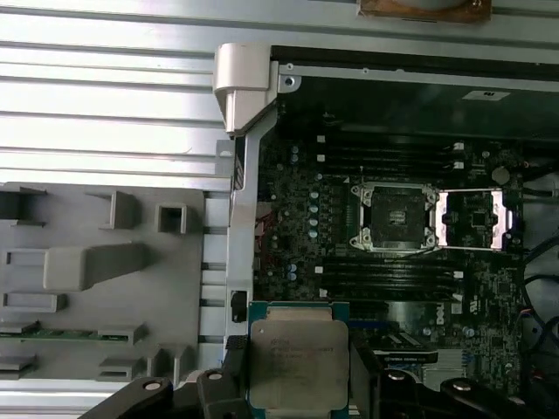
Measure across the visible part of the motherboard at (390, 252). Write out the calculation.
True size: about 22.5 cm
Edges: (383, 356), (398, 135)
Size in the image = sqrt((398 - 383)^2 + (356 - 135)^2) = 222 px
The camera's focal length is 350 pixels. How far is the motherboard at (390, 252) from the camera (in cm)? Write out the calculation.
Depth = focal length * true size / size in the image = 350 * 22.5 / 222 = 35.5 cm
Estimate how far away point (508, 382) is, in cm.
37.1
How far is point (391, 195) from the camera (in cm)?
37.2
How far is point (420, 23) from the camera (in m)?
0.410
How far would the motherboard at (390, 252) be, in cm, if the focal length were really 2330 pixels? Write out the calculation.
Depth = focal length * true size / size in the image = 2330 * 22.5 / 222 = 236.1 cm
